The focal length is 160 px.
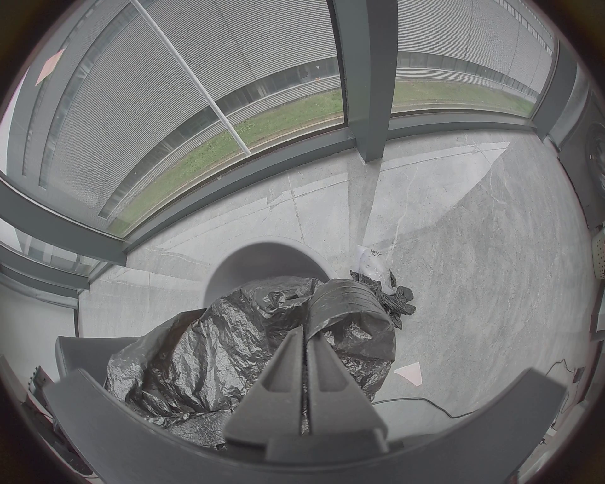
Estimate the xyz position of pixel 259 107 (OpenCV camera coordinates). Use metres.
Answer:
(-0.127, -0.402, 0.389)

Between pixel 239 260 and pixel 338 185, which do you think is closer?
pixel 239 260

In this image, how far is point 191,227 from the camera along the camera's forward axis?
0.594 meters

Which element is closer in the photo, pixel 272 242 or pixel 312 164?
pixel 272 242

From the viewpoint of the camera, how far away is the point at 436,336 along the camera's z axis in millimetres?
306

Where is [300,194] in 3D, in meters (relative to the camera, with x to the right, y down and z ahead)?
(-0.005, -0.155, 0.504)

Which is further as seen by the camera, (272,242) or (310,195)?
(310,195)

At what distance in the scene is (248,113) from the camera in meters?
0.398

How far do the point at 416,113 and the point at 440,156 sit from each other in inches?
7.88

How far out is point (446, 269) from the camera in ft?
1.136

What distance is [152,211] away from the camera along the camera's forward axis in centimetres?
62.2

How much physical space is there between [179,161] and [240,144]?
0.794 ft

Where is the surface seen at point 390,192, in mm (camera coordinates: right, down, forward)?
(265, -154, 439)

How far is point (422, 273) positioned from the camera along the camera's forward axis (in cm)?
36.3

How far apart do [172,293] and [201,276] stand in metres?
0.184

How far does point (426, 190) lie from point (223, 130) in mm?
666

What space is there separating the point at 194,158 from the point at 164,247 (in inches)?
16.90

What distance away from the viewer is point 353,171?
48.3 centimetres

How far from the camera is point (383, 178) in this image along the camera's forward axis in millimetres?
454

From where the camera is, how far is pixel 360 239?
1.398 feet

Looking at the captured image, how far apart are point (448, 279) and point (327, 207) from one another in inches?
15.71
